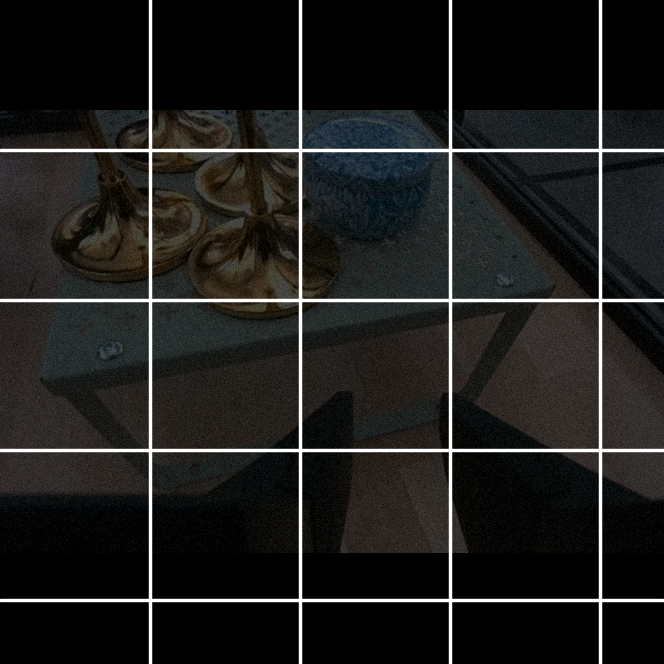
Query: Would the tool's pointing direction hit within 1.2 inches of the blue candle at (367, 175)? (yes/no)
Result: No.
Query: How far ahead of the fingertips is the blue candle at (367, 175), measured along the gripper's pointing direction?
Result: About 4 inches.
